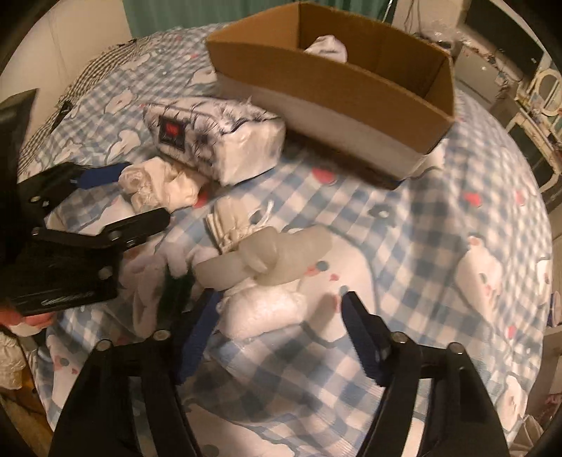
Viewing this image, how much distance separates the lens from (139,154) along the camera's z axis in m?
0.202

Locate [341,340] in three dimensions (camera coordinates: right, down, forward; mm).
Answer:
(42, 71, 131)

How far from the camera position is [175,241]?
149mm

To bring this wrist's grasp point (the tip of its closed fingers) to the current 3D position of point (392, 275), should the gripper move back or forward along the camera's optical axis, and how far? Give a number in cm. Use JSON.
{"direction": "forward", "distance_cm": 2.7}

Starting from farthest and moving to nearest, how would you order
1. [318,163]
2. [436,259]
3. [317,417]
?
[318,163]
[436,259]
[317,417]

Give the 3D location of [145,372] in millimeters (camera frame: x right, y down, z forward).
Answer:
(-44, 45, 51)

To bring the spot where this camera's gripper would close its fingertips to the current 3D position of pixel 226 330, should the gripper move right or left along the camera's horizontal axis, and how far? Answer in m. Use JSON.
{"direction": "left", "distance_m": 0.028}

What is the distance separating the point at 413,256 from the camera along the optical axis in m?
0.163

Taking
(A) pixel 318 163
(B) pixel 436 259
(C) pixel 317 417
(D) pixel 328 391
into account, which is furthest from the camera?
(A) pixel 318 163

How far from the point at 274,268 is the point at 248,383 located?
6.5 cm

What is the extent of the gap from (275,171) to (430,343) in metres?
0.196

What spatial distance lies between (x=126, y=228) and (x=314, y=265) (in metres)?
0.123

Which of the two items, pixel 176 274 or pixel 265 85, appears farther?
pixel 265 85

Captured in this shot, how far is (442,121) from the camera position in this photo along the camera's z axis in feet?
0.319

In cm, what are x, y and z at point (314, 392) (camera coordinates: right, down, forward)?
(2.1, 9.7, 10.9)

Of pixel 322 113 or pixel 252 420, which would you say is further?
pixel 322 113

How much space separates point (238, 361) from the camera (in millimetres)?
103

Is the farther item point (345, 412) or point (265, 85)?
point (265, 85)

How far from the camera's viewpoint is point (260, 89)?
15.9 centimetres

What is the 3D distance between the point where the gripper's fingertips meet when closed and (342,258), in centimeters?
4.8

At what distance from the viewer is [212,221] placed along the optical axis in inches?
5.94

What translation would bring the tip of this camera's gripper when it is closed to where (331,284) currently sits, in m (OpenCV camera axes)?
(0.030, -0.007, 0.001)

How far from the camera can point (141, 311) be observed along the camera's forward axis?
0.105 meters

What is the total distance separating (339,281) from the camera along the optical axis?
133 millimetres

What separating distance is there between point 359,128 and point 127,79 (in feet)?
1.718

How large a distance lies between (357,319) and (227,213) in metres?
0.104

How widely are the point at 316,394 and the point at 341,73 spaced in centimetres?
21.0
